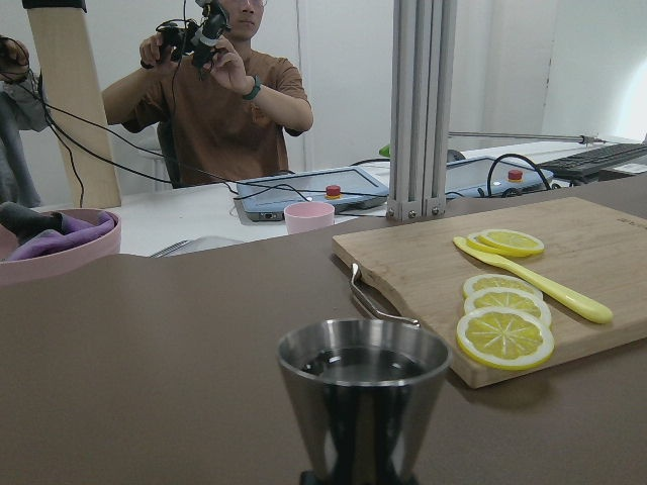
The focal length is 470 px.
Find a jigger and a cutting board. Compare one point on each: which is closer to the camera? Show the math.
Jigger: pixel (380, 403), depth ≈ 13.7 cm
Cutting board: pixel (596, 243), depth ≈ 45.0 cm
Depths: 13.7 < 45.0
Answer: jigger
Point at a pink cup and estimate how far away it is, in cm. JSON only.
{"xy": [304, 216], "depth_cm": 73.3}
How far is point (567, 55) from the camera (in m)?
2.166
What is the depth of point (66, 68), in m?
0.916
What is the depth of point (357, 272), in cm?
42.0
